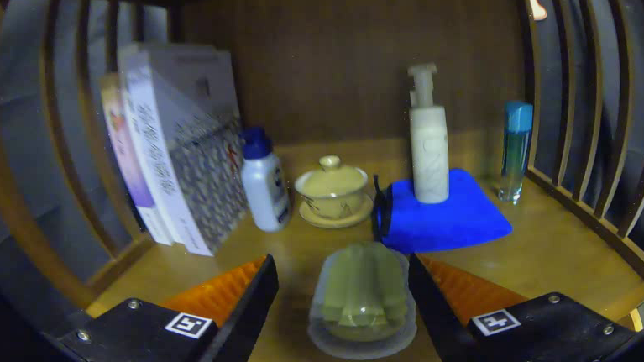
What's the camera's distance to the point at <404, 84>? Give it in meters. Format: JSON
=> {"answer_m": 0.335}
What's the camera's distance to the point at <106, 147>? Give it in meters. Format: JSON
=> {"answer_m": 0.233}
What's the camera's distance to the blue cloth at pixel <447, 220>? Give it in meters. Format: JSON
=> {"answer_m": 0.266}
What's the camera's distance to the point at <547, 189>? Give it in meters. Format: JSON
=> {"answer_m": 0.284}
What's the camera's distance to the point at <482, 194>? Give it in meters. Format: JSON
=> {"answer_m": 0.295}
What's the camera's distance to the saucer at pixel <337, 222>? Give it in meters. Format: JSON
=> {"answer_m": 0.302}
